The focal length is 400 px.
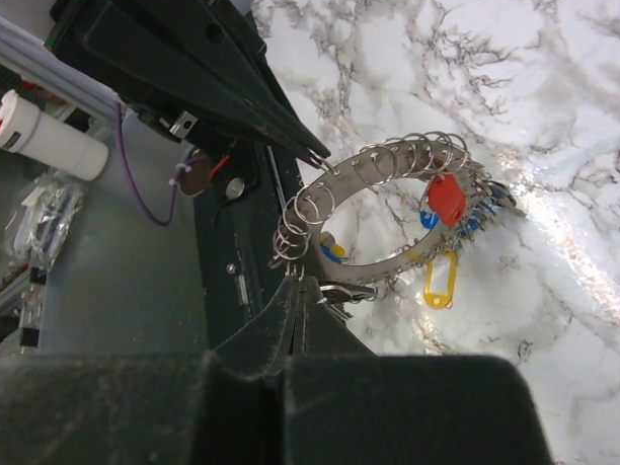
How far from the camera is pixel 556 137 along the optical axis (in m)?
0.298

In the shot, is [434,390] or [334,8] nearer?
[434,390]

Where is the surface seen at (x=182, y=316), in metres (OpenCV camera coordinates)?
(-0.150, 0.099, 0.472)

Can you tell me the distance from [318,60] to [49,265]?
0.580 m

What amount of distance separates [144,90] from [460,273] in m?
0.248

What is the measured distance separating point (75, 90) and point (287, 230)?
2.210 ft

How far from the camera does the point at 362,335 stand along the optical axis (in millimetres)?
336

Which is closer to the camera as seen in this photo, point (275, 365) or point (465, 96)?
point (275, 365)

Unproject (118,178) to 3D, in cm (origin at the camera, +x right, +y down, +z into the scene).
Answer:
(-33.2, -9.3, 69.1)

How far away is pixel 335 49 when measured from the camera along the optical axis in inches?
18.92

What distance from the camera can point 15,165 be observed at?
2642 millimetres

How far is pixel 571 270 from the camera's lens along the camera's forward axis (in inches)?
10.36

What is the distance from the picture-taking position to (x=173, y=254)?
1.718 ft

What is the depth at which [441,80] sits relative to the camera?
0.376 m

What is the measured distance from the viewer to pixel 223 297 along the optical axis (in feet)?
1.452

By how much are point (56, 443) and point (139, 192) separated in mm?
655
